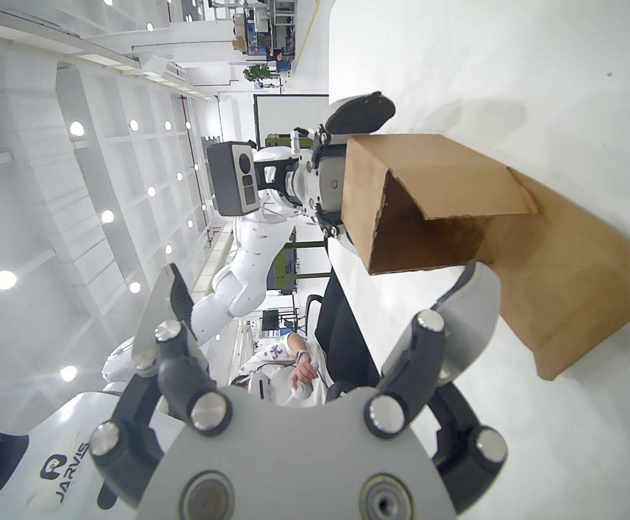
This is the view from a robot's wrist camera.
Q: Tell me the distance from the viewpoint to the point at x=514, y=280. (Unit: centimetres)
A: 14 centimetres.
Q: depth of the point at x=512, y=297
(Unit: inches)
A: 5 inches.
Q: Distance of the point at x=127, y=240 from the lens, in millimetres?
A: 4240 millimetres.
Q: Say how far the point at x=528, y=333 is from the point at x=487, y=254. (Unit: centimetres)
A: 5 centimetres.
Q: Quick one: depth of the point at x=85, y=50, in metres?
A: 3.03 metres.
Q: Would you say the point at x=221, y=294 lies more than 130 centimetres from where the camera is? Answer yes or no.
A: No.
